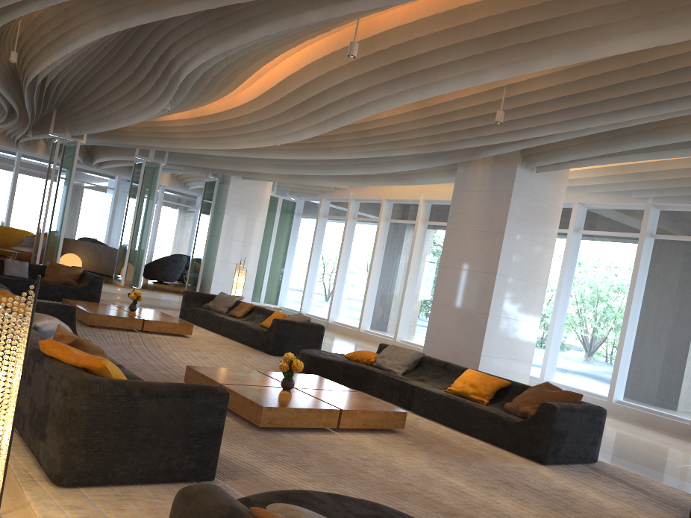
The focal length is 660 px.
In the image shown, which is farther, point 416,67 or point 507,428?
point 416,67

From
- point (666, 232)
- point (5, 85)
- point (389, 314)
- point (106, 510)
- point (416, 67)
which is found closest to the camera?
point (106, 510)

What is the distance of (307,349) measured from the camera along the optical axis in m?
9.05

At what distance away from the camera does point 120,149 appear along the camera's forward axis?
18329mm

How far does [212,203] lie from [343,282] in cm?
409

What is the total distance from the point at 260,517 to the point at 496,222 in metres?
8.51

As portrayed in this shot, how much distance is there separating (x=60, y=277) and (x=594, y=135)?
9.58 meters

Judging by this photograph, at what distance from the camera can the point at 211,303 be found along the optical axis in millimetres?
12899

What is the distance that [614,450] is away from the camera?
7.48m

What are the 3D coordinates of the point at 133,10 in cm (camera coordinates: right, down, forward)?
(-211, -249, 683)

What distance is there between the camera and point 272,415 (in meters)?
5.41

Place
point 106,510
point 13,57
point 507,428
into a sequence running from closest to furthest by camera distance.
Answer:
1. point 106,510
2. point 507,428
3. point 13,57

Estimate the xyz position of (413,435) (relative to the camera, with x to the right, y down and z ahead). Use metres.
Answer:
(0.66, 1.70, 6.27)

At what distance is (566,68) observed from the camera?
685 cm

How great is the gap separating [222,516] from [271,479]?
228 cm

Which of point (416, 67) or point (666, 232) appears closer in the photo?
point (416, 67)

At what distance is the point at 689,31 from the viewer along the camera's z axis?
4.77 meters

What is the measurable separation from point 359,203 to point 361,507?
14.7 metres

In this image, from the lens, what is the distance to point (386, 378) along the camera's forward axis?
26.1ft

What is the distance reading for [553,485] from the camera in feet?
17.5

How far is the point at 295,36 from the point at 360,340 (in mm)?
9420

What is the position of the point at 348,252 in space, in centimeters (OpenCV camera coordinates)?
(7, -17, 1745)
